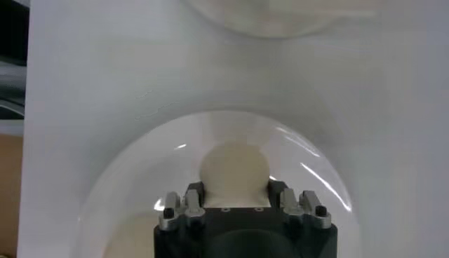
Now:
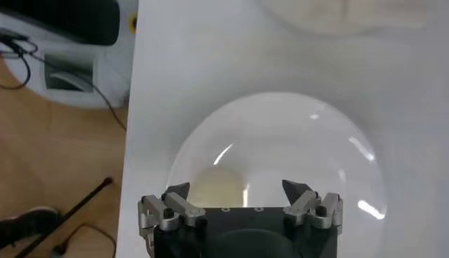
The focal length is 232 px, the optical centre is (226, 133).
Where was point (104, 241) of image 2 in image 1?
out of view
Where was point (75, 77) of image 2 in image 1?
[17, 104]
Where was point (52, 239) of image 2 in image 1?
out of view
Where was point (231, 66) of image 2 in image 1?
[158, 81]
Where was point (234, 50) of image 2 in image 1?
[161, 60]
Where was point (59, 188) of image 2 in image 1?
[10, 231]
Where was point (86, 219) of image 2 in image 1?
out of view
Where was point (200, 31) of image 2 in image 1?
[115, 40]
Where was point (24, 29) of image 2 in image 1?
out of view
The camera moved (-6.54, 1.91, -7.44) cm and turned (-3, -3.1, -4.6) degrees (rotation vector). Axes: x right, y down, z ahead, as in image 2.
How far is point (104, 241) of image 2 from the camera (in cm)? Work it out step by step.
In image 1: out of view, so can't triangulate
Depth by eye ≈ 105.8 cm
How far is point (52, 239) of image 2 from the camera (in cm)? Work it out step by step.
In image 1: out of view, so can't triangulate
Depth by eye ≈ 105.0 cm
